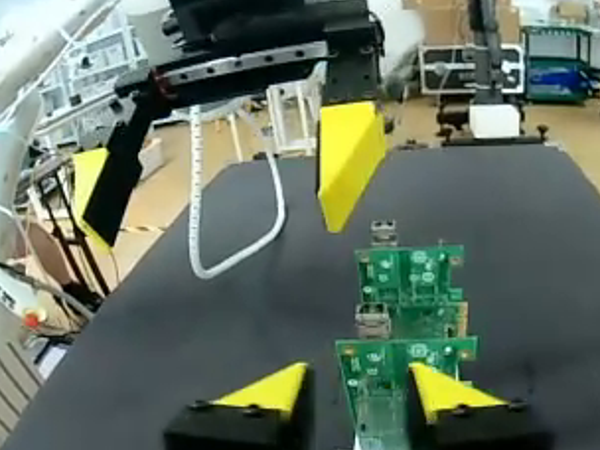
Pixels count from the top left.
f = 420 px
Taking pixel (70,445) as the closer one, how much farther is pixel (476,66)? Report lengths in cm. Leave out the unit. -> 197
Please report the distance between the lens and pixel (492,324). Report lengths in cm. Leave out the unit. -> 36
Camera-wise, pixel (583,411) or pixel (235,166), which is closer? -> pixel (583,411)
What's the camera's distance to pixel (531,10)? Report lengths in cm. Leave out the unit. -> 343
